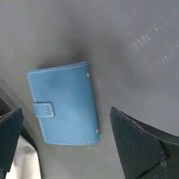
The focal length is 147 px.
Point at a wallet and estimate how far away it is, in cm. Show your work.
Position in the image: (63, 104)
Edges: (57, 66), (70, 145)
Size in pixels = √((70 - 57)² + (145 - 66)²) = 80 px
Physical size ≈ 10.5 cm
Depth = focal length · physical size / size in pixels = 147 · 10.5 / 80 = 19.3 cm
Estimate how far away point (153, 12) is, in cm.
14.4
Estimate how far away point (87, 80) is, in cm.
17.1
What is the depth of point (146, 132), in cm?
8.6
